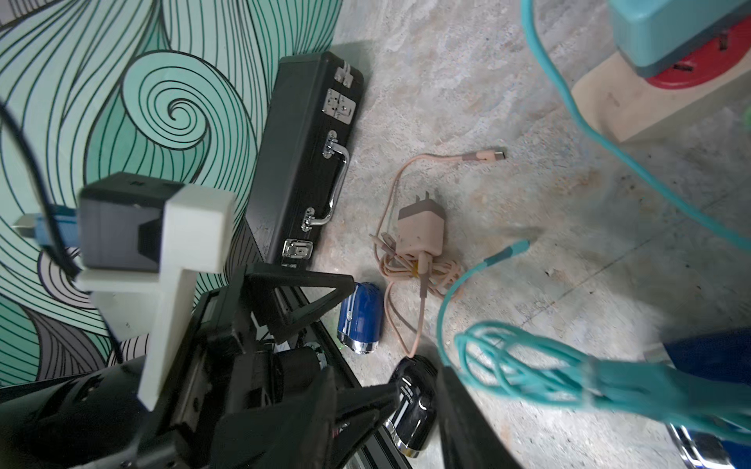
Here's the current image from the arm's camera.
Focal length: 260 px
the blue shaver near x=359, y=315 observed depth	28.7 cm
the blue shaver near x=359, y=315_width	5.1 cm
